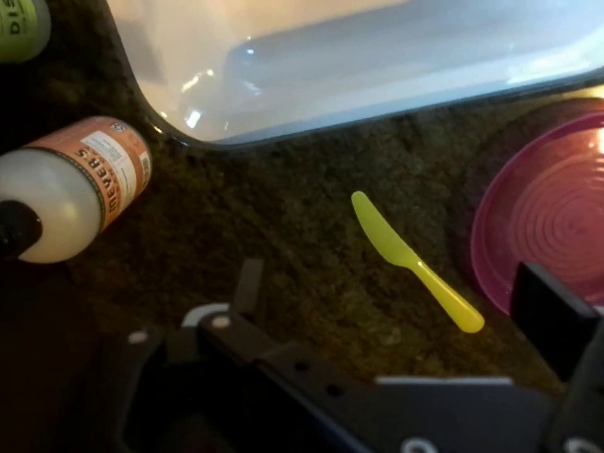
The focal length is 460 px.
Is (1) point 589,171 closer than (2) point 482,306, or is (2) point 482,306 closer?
(1) point 589,171

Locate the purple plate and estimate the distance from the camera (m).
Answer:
(586, 214), 0.367 m

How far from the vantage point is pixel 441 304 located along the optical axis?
0.407 metres

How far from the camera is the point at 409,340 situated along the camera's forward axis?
16.92 inches

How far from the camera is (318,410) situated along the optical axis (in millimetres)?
79

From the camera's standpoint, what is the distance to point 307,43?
0.349 m

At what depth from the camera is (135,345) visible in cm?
10.3

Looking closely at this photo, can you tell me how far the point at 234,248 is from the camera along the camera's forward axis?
39.5 centimetres

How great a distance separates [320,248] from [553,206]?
0.188 metres

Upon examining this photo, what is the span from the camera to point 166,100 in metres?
0.358

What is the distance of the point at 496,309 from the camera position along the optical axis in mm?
411

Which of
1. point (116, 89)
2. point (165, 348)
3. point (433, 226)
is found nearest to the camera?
point (165, 348)

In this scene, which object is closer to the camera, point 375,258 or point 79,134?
point 79,134

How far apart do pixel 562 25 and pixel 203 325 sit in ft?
1.218

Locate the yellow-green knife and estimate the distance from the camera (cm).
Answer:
(397, 250), 38.7 cm

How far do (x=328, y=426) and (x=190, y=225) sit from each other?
1.078 ft

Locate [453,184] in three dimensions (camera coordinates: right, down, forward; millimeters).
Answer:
(119, -33, 364)

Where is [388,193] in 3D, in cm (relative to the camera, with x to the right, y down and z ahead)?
(6.9, -2.6, 36.9)

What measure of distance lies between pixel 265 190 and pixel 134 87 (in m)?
0.125
